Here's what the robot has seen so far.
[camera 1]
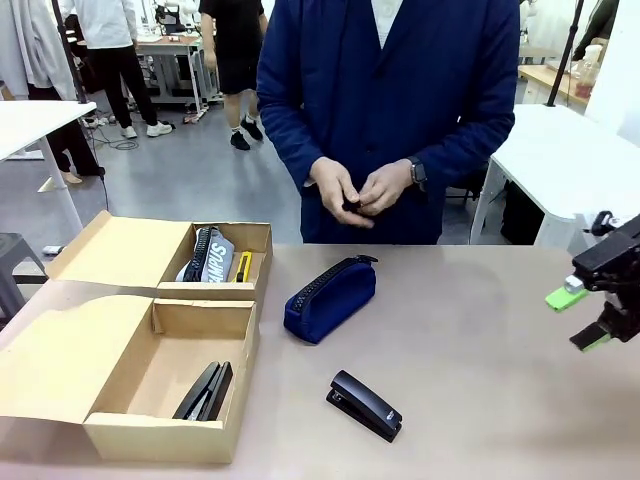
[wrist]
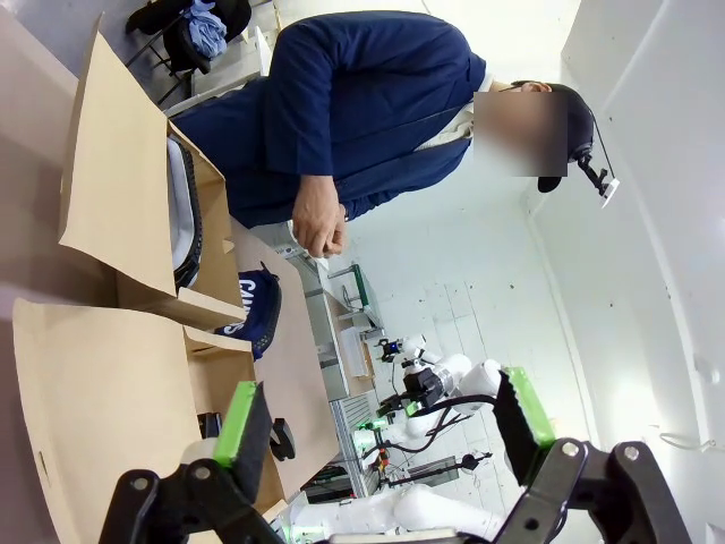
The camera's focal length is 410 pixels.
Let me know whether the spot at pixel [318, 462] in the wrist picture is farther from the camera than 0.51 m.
yes
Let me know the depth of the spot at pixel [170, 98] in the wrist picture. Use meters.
about 2.19 m
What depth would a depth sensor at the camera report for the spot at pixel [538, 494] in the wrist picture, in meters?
about 0.08 m
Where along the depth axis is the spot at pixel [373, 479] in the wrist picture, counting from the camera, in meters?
about 2.15 m
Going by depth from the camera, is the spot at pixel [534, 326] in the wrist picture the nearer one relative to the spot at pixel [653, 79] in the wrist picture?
no
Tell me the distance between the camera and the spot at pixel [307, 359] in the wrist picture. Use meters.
about 1.13 m
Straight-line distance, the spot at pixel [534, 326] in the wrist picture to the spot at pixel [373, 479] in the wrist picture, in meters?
about 1.91 m
